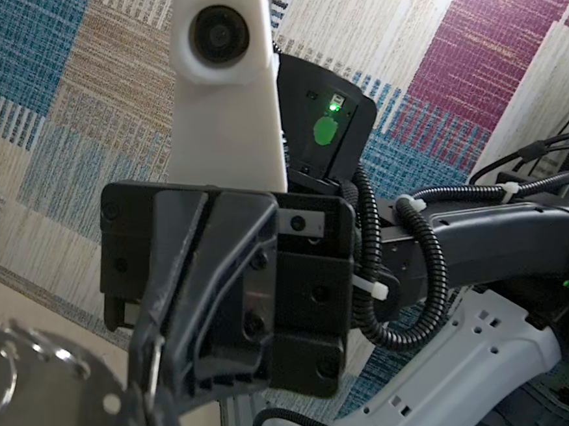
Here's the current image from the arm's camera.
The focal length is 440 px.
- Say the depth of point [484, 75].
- That's 72.4 cm.
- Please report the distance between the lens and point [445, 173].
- Depth: 74.7 cm.
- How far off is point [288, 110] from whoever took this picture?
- 24.5 cm.
